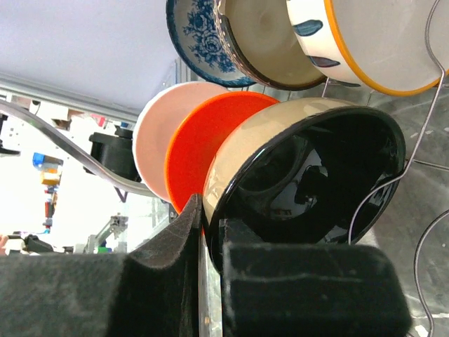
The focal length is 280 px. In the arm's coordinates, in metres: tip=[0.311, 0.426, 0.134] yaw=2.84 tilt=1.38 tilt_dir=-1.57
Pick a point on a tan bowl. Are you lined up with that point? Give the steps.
Tan bowl: pixel (292, 173)
Going straight down, the gripper lands at: (290, 207)
Offset right in the image ≈ 0.007 m
Offset up in the image ≈ 0.021 m
Image right, in the arm's axes = (cos(yaw), sin(yaw)) = (cos(2.84), sin(2.84)) = (-0.955, 0.297)
Image up, in the arm's axes = (-sin(yaw), cos(yaw)) = (-0.297, -0.955)
Move = offset right · image right + offset up · image up = 0.007 · (-0.955, 0.297) + 0.021 · (-0.297, -0.955) = (-0.013, -0.018) m
Target = tip + move = (0.311, 0.426) + (-0.013, -0.018) = (0.298, 0.408) m
Length of the move = √((-0.013)² + (-0.018)²) = 0.022 m
Lined up (within 0.02 m)? 0.022 ≥ 0.02, so no
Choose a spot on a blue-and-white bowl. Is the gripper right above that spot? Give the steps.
Blue-and-white bowl: pixel (191, 24)
Going straight down, the gripper lands at: (290, 207)
Offset right in the image ≈ -0.079 m
Offset up in the image ≈ 0.194 m
Image right, in the arm's axes = (cos(yaw), sin(yaw)) = (cos(2.84), sin(2.84)) = (-0.955, 0.297)
Image up, in the arm's axes = (-sin(yaw), cos(yaw)) = (-0.297, -0.955)
Move = offset right · image right + offset up · image up = -0.079 · (-0.955, 0.297) + 0.194 · (-0.297, -0.955) = (0.018, -0.209) m
Target = tip + move = (0.311, 0.426) + (0.018, -0.209) = (0.329, 0.217) m
Length of the move = √(0.018² + (-0.209)²) = 0.210 m
Lined up (within 0.02 m)? 0.210 ≥ 0.02, so no
